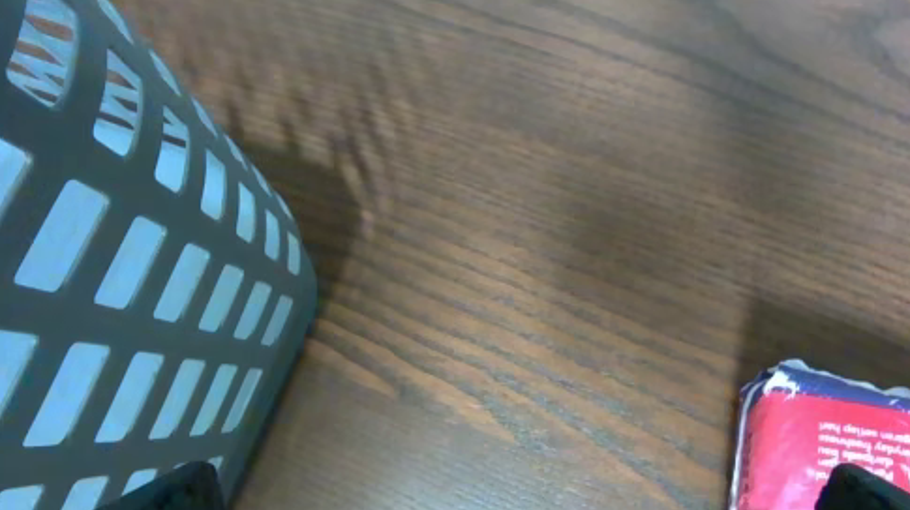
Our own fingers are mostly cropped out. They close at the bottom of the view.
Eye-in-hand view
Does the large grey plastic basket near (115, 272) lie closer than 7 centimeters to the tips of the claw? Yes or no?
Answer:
no
